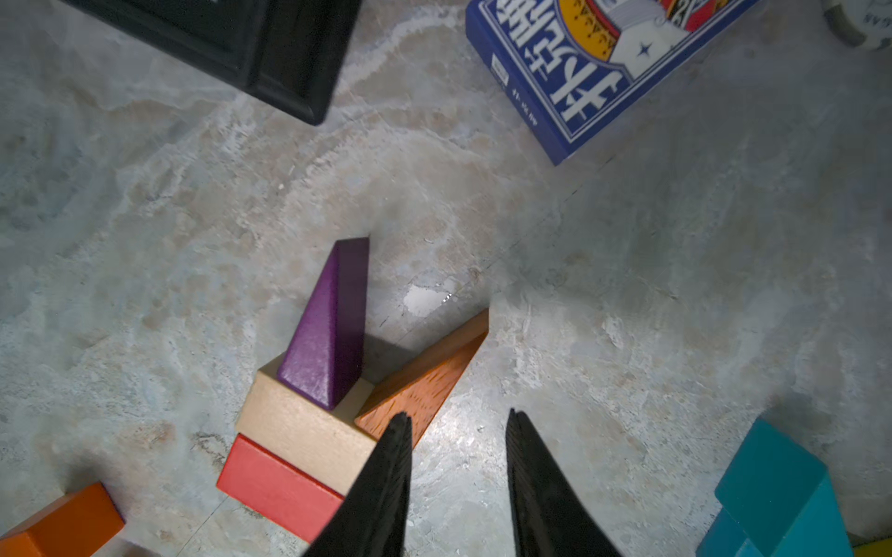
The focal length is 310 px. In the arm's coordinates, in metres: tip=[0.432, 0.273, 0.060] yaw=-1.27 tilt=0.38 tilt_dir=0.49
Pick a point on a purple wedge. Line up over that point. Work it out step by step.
Purple wedge: at (329, 332)
Spot straight below the gripper: (463, 380)
Gap right in the picture ≈ -0.051 m
Gap up in the picture ≈ 0.027 m
Picture right, in the arm's axes = (cos(yaw), sin(yaw)) = (cos(-1.27), sin(-1.27)) = (0.296, -0.955)
Picture up, in the arm's axes = (-sin(yaw), cos(yaw)) = (0.955, 0.296)
Move = gap right × picture right + gap up × picture up = -0.051 × (0.296, -0.955) + 0.027 × (0.955, 0.296) = (0.011, 0.057) m
Goal = tip + move = (0.432, 0.273) + (0.011, 0.057) = (0.443, 0.330) m
Distance to move = √(0.011² + 0.057²) = 0.058 m
Already lined up (within 0.02 m)? 0.058 ≥ 0.02, so no
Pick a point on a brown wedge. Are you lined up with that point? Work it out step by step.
Brown wedge: at (424, 376)
Spot straight below the gripper: (463, 380)
Gap right in the picture ≈ -0.014 m
Gap up in the picture ≈ 0.012 m
Picture right, in the arm's axes = (cos(yaw), sin(yaw)) = (cos(-1.27), sin(-1.27)) = (0.296, -0.955)
Picture up, in the arm's axes = (-sin(yaw), cos(yaw)) = (0.955, 0.296)
Move = gap right × picture right + gap up × picture up = -0.014 × (0.296, -0.955) + 0.012 × (0.955, 0.296) = (0.007, 0.017) m
Goal = tip + move = (0.432, 0.273) + (0.007, 0.017) = (0.439, 0.290) m
Distance to move = √(0.007² + 0.017²) = 0.018 m
Lined up (within 0.02 m)? 0.018 < 0.02, so yes
